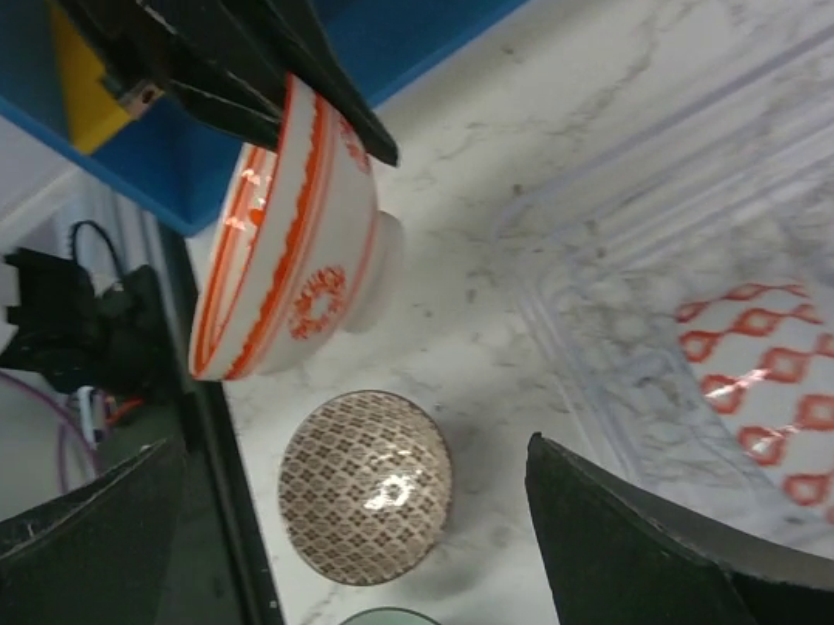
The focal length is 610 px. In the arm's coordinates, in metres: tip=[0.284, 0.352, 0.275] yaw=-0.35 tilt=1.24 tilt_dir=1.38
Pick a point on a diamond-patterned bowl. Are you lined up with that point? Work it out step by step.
Diamond-patterned bowl: pixel (367, 461)
Where the gripper would land if lowered vertically: (531, 531)
Offset right in the picture ≈ -0.105 m
Offset up in the picture ≈ 0.050 m
Picture right, in the arm's axes = (cos(yaw), sin(yaw)) = (cos(-0.35), sin(-0.35)) = (0.939, -0.343)
Picture up, in the arm's axes = (-sin(yaw), cos(yaw)) = (0.343, 0.939)
Move = offset right * picture right + offset up * picture up = -0.105 * (0.939, -0.343) + 0.050 * (0.343, 0.939) = (-0.081, 0.083) m
Goal = tip + move = (0.284, 0.352) + (-0.081, 0.083) = (0.203, 0.435) m
Distance to move = sqrt((-0.081)^2 + 0.083^2) = 0.116 m
Lined up (within 0.02 m)? 0.116 >= 0.02, so no
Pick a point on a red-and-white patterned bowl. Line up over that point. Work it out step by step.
Red-and-white patterned bowl: pixel (765, 345)
Where the gripper would land if lowered vertically: (531, 531)
Offset right in the picture ≈ 0.116 m
Offset up in the picture ≈ 0.055 m
Picture right, in the arm's axes = (cos(yaw), sin(yaw)) = (cos(-0.35), sin(-0.35)) = (0.939, -0.343)
Picture up, in the arm's axes = (-sin(yaw), cos(yaw)) = (0.343, 0.939)
Move = offset right * picture right + offset up * picture up = 0.116 * (0.939, -0.343) + 0.055 * (0.343, 0.939) = (0.128, 0.012) m
Goal = tip + move = (0.284, 0.352) + (0.128, 0.012) = (0.412, 0.364) m
Distance to move = sqrt(0.128^2 + 0.012^2) = 0.129 m
Lined up already (within 0.02 m)? 0.129 >= 0.02, so no
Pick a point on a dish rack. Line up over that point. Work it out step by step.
Dish rack: pixel (734, 192)
Where the gripper would land if lowered vertically: (531, 531)
Offset right in the picture ≈ 0.144 m
Offset up in the picture ≈ 0.197 m
Picture right, in the arm's axes = (cos(yaw), sin(yaw)) = (cos(-0.35), sin(-0.35)) = (0.939, -0.343)
Picture up, in the arm's axes = (-sin(yaw), cos(yaw)) = (0.343, 0.939)
Move = offset right * picture right + offset up * picture up = 0.144 * (0.939, -0.343) + 0.197 * (0.343, 0.939) = (0.203, 0.136) m
Goal = tip + move = (0.284, 0.352) + (0.203, 0.136) = (0.487, 0.488) m
Distance to move = sqrt(0.203^2 + 0.136^2) = 0.244 m
Lined up already (within 0.02 m)? 0.244 >= 0.02, so no
